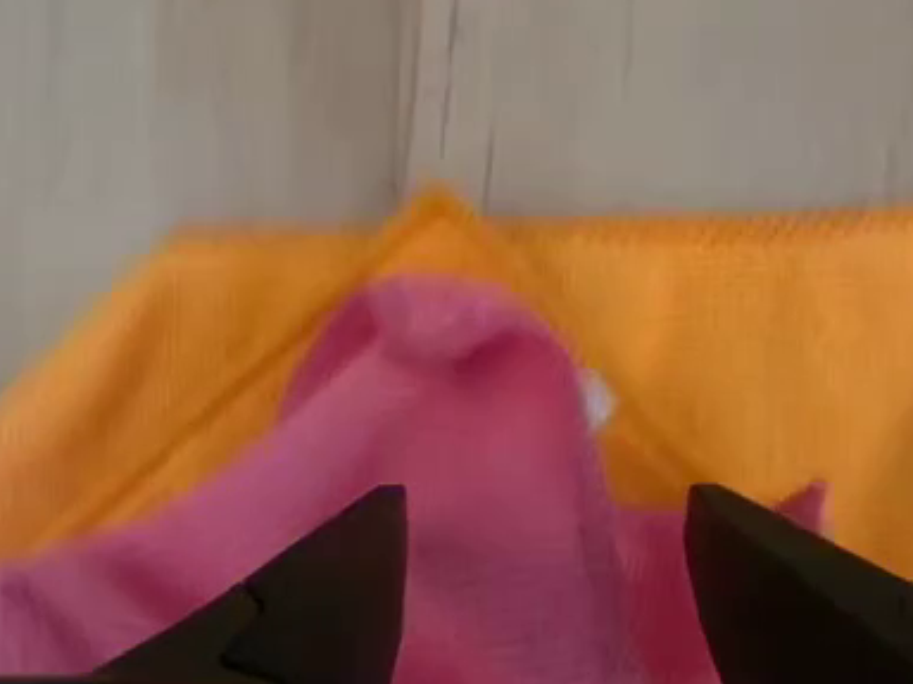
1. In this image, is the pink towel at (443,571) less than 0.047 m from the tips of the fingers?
Yes
